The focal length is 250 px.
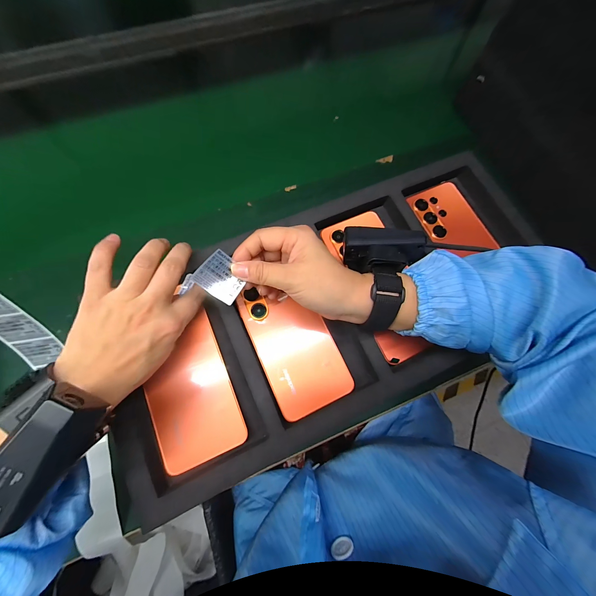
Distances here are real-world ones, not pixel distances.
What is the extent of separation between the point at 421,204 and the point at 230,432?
0.33 metres

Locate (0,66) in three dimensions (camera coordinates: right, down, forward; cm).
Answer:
(-58.9, -45.9, 50.3)

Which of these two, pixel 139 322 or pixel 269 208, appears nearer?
pixel 139 322

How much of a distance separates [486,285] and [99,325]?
12.04 inches

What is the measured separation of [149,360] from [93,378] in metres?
0.04

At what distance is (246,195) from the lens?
510 millimetres

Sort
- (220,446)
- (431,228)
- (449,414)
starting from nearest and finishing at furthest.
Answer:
(220,446) → (431,228) → (449,414)

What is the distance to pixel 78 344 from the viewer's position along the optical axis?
187mm

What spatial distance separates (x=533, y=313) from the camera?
198 millimetres

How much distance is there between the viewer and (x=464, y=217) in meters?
0.31

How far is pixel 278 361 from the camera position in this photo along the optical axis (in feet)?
0.84

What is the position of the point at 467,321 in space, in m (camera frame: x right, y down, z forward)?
(0.137, 0.019, 0.204)

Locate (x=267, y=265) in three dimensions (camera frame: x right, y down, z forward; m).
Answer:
(-0.025, -0.027, 0.210)

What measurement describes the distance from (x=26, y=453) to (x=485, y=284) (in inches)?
12.36

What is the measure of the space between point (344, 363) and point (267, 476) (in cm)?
33.7

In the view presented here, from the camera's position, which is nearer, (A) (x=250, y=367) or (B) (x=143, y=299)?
(B) (x=143, y=299)

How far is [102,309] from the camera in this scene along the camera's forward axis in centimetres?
19.3

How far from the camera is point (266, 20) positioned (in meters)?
0.58

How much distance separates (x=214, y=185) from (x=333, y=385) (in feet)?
1.43

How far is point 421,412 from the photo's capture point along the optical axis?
43.5cm

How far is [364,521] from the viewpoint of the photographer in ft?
0.75

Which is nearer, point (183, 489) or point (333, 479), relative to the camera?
point (183, 489)

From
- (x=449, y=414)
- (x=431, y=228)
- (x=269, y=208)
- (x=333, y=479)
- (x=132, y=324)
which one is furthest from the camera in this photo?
(x=449, y=414)
